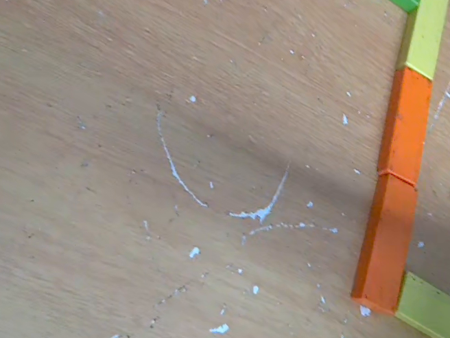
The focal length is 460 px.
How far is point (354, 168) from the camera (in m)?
0.349
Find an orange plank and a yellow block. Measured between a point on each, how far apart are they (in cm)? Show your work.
Orange plank: at (412, 88), depth ≈ 37.4 cm
Yellow block: at (422, 42), depth ≈ 39.2 cm
Gap across the image ≈ 4.1 cm
Depth gap = 39.2 - 37.4 = 1.8 cm
Total distance = √(gap across the image² + depth gap²) = √(4.1² + 1.8²) = 4.5 cm
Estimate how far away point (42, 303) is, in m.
0.247
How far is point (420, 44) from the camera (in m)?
0.390
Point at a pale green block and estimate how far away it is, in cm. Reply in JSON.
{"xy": [431, 311], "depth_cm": 33.2}
